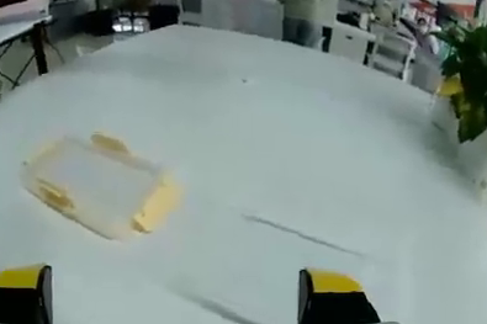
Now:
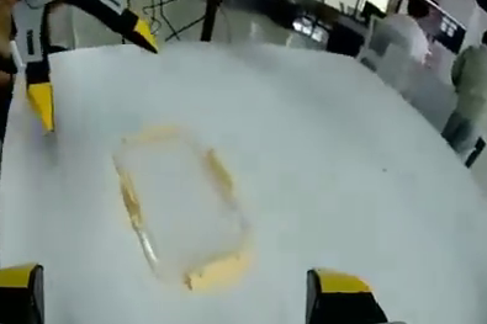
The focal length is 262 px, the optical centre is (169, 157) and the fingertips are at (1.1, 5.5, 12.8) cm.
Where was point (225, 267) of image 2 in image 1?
[159, 197]
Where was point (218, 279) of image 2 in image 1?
[160, 211]
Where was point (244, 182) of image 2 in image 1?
[137, 144]
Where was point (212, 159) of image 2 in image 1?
[100, 138]
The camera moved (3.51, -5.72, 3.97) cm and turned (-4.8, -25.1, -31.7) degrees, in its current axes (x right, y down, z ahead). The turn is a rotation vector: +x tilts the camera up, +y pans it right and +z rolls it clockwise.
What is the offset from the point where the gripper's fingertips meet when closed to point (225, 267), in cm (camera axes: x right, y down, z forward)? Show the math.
Match in image 1: (159, 197)
Lens distortion: too large to triangulate
Estimated depth ≈ 21.5 cm
Right of the camera ≈ 5.0 cm
Down from the camera ≈ 9.8 cm
Offset = (right, down, depth) − fingertips = (5.0, 9.8, 21.5) − (1.1, 5.5, 12.8) = (3.9, 4.3, 8.7) cm
Would the fingertips close on that exact spot? no
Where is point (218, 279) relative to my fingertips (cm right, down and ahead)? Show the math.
Match in image 1: (160, 211)
Lens distortion: too large to triangulate
Estimated depth ≈ 21.4 cm
Right of the camera ≈ 4.4 cm
Down from the camera ≈ 10.9 cm
Offset = (right, down, depth) − fingertips = (4.4, 10.9, 21.4) − (1.1, 5.5, 12.8) = (3.3, 5.4, 8.6) cm
Would the fingertips close on that exact spot? no
